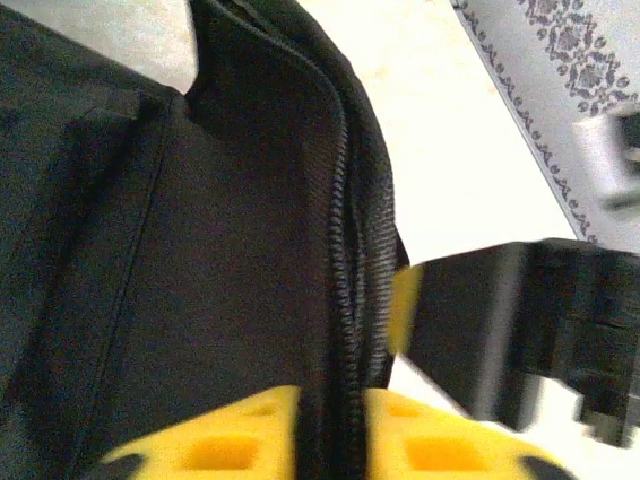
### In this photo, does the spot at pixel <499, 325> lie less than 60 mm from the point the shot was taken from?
no

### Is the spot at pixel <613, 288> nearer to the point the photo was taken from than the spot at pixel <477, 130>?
yes

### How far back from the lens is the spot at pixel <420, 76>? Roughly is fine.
roughly 551 mm

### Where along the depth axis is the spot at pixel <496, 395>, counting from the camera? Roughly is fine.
roughly 140 mm

